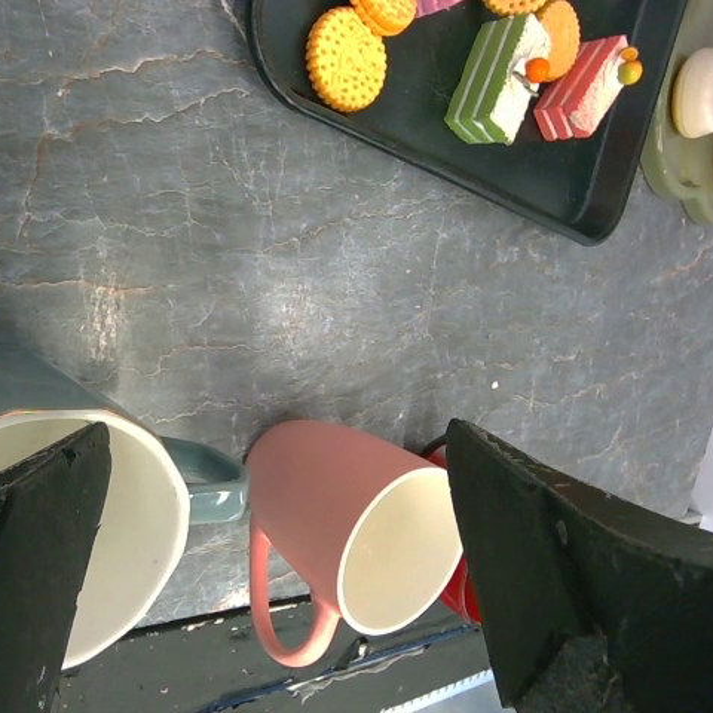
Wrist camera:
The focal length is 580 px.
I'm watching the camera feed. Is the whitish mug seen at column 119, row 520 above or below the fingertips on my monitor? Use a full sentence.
In the photo, the whitish mug seen at column 119, row 520 is below the fingertips.
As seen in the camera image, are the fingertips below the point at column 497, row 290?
Yes.
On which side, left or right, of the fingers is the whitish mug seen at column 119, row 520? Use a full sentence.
In this image, the whitish mug seen at column 119, row 520 sits on the gripper's left.
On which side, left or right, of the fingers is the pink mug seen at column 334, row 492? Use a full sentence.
In this image, the pink mug seen at column 334, row 492 sits on the gripper's right.
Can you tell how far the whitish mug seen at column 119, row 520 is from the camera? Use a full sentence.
The camera sees the whitish mug seen at column 119, row 520 at a depth of 19.0 centimetres.
